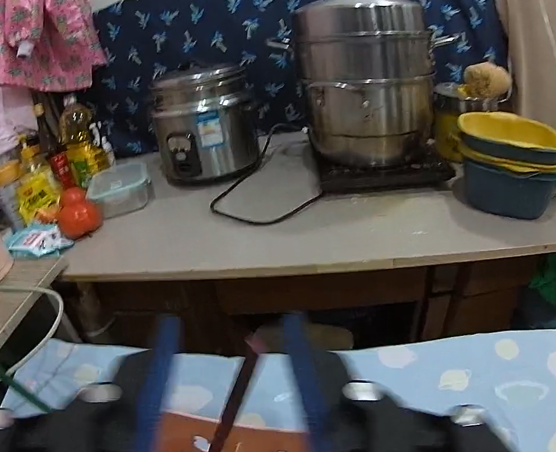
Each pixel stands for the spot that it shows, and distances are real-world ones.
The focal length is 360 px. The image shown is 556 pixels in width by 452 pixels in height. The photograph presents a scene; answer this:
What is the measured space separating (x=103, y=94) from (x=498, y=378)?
1205 mm

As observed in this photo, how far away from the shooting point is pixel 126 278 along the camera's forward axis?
0.558 m

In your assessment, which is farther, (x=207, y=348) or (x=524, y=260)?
(x=207, y=348)

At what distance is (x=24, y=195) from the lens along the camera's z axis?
0.694 meters

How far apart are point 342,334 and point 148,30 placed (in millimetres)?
1027

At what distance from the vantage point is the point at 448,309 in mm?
729

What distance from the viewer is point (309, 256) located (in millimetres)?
538

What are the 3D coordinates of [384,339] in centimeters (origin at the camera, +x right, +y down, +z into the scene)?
(30.8, 31.6, 95.9)

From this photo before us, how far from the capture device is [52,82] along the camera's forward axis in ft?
2.833

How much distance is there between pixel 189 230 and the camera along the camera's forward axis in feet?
2.126

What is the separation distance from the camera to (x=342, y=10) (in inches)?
20.73

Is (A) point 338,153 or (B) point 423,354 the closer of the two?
(B) point 423,354

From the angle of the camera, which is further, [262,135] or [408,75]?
[262,135]

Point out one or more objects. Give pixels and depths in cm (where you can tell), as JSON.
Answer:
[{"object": "dark red chopstick", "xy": [226, 433]}, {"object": "dotted blue cloth", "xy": [490, 404], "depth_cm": 30.2}]

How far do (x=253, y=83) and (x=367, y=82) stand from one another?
1.572 feet

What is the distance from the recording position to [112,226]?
707 mm

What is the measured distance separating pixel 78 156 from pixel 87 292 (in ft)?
1.183

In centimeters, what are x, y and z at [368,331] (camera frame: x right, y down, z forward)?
(26.5, 29.8, 98.5)
